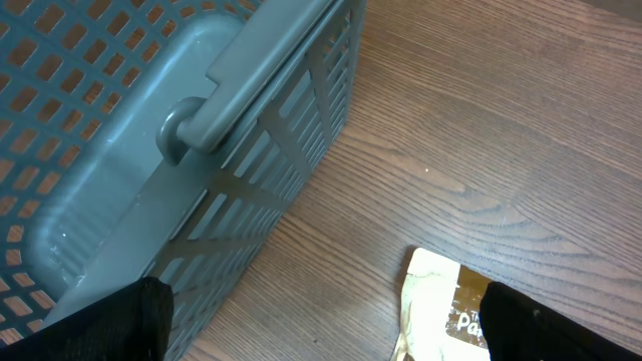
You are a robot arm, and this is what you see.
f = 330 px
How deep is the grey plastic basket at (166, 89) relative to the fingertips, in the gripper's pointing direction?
~0.329m.

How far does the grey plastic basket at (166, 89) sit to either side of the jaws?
Left by 0.189m.

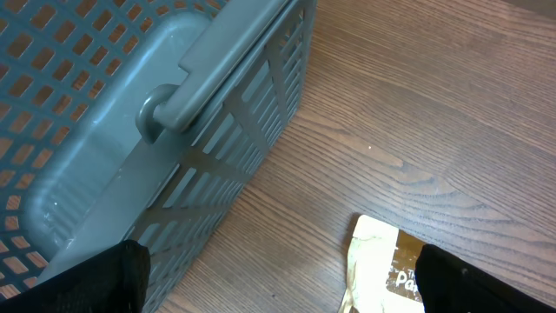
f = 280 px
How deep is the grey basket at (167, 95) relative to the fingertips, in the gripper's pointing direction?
~0.016m.

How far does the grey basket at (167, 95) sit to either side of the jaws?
Left by 0.034m.

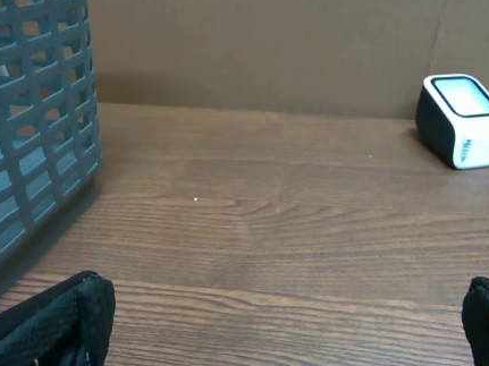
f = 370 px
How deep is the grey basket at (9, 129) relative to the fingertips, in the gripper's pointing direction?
~0.166m.

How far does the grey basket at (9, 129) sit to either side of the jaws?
Left by 0.190m.

